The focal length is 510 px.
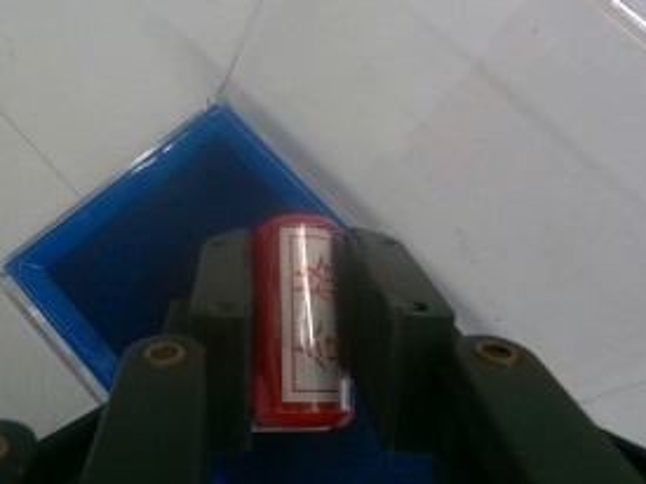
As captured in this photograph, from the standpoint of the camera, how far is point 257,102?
0.182 meters

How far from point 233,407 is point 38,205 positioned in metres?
0.117

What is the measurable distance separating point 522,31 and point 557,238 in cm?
8.8

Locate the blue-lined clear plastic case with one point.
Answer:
(132, 254)

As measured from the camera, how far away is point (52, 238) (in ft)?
0.445

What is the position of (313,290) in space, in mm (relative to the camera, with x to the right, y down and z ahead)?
(-2, 8, 89)

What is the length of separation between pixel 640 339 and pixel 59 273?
189mm

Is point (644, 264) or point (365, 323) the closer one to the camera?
point (365, 323)

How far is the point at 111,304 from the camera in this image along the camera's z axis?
0.136 metres

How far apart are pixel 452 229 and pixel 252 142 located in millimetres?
76

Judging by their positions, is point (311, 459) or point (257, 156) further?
point (257, 156)

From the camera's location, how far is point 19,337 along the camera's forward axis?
141mm

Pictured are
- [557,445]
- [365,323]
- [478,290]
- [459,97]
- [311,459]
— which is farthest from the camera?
[459,97]

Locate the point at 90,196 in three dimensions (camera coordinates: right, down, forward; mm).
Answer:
(-69, -14, 143)

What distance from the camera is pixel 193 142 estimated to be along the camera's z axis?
155mm

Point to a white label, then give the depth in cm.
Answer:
(299, 320), 8.6 cm

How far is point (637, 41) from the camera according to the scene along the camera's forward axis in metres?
0.232

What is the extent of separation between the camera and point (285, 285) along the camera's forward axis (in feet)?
0.292

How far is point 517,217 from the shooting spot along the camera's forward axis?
7.53 inches
